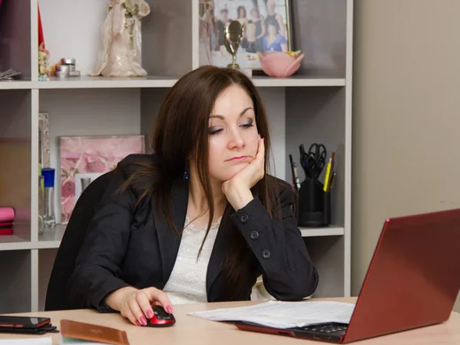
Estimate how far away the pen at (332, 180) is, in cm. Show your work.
Edge pixels: (334, 171), (329, 190)
Real span across the line of sight ≈ 6.7 cm
Span in the image = √((334 - 329)² + (190 - 171)²) = 20 px
Focal length ≈ 1310 px
Depth = focal length × real span / span in the image = 1310 × 6.7 / 20 = 438.9 cm
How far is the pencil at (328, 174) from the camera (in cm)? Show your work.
Edge pixels: (330, 157), (325, 191)
Real span across the line of sight ≈ 11.6 cm
Span in the image = √((330 - 325)² + (191 - 157)²) = 34 px
Depth = focal length × real span / span in the image = 1310 × 11.6 / 34 = 446.9 cm
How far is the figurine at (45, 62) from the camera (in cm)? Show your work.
Edge pixels: (41, 44), (41, 80)
Real span across the line of sight ≈ 10.6 cm
Span in the image = 80 - 44 = 36 px
Depth = focal length × real span / span in the image = 1310 × 10.6 / 36 = 385.7 cm
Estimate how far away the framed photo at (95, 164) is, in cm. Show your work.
Edge pixels: (65, 136), (65, 223)
Real span across the line of sight ≈ 29.6 cm
Span in the image = 223 - 136 = 87 px
Depth = focal length × real span / span in the image = 1310 × 29.6 / 87 = 445.7 cm
